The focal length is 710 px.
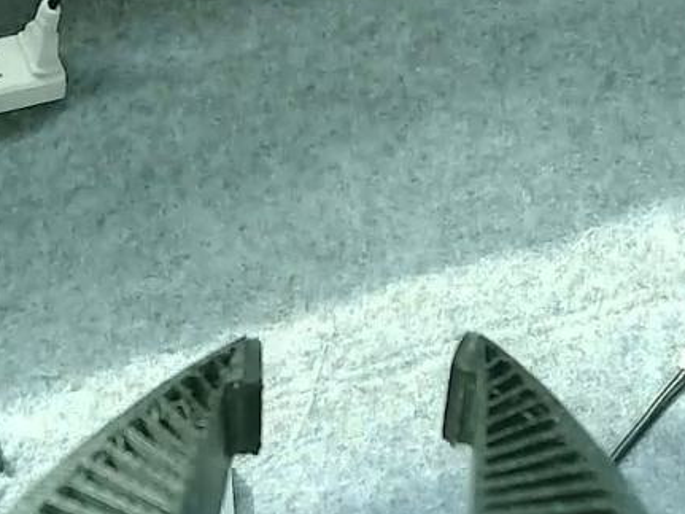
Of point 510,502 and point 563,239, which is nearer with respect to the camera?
point 510,502

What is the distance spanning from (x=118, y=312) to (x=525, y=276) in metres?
0.185

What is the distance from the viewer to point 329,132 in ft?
1.107

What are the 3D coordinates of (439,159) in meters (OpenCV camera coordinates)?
(0.045, -0.045, 0.334)

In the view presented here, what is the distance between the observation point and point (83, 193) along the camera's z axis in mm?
336

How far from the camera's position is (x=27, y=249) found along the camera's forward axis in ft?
1.087

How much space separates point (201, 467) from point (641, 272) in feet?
0.885

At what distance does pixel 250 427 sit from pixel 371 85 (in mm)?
246

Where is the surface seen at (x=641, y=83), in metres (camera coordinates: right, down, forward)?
(0.140, -0.081, 0.337)

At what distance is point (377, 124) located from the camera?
0.337m

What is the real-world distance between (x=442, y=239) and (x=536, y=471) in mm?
235

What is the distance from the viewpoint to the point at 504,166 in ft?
1.090

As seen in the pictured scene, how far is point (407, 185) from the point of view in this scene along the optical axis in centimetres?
33.2

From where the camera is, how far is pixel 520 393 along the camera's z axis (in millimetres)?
114

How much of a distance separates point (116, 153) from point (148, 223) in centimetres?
3.9

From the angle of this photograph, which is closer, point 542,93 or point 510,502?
point 510,502

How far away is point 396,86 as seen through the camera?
340 mm

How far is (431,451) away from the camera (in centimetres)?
31.3

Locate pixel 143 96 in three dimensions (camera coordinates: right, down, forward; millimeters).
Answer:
(-97, -78, 343)

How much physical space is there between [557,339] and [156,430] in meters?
0.248
